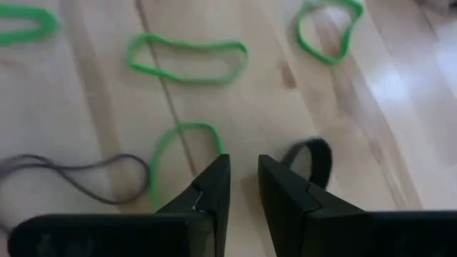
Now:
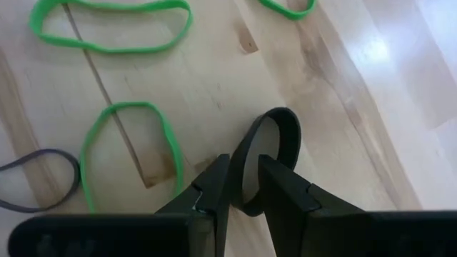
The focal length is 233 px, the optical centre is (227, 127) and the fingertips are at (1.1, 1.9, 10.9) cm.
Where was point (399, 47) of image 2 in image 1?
[416, 90]
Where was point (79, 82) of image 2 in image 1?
[155, 103]
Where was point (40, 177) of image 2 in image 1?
[119, 177]
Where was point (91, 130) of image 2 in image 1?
[160, 143]
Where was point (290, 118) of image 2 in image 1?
[323, 147]
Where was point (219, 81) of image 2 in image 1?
[265, 111]
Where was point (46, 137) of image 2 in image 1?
[126, 144]
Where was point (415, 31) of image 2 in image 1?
[431, 76]
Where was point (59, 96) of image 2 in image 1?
[139, 112]
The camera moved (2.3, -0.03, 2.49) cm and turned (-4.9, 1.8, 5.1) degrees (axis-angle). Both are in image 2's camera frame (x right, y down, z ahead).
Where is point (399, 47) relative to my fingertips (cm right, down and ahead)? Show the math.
In image 1: (416, 90)
Lens distortion: small
Corrected for the turn = (416, 90) rotated by (4.9, -1.8, -5.1) degrees = (403, 54)
Parallax in y = 54 − 47 = 7 px, too small to triangulate
Estimated depth ≈ 15.9 cm
Right of the camera ≈ 11.9 cm
Down from the camera ≈ -5.5 cm
Offset = (right, down, depth) − fingertips = (11.9, -5.5, 15.9) − (1.1, 1.9, 10.9) = (10.8, -7.4, 5.0) cm
Is that point where the fingertips would close? no
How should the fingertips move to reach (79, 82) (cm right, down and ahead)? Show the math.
In image 1: (155, 103)
Lens distortion: small
Corrected for the turn = (155, 103) rotated by (4.9, -1.8, -5.1) degrees = (143, 89)
Parallax in x = 143 − 79 = 64 px
Pixels from centre = 143 − 227 = -84 px
Depth = (focal length × move right − pixels from centre × move ahead) ÷ parallax = (233 × 2.3 − (-84) × 2.49) ÷ 64 = (535.9 − (-209.16)) ÷ 64 = 745.06 ÷ 64 = 11.6 cm
Right of the camera = (x − centre x) × depth ÷ focal length = (79 − 227) × 11.6 ÷ 233 = -7.4 cm
Down from the camera = (y − centre y) × depth ÷ focal length = (82 − 127) × 11.6 ÷ 233 = -2.2 cm
Offset = (right, down, depth) − fingertips = (-7.4, -2.2, 11.6) − (1.1, 1.9, 10.9) = (-8.5, -4.1, 0.7) cm
Is that point where the fingertips would close? no
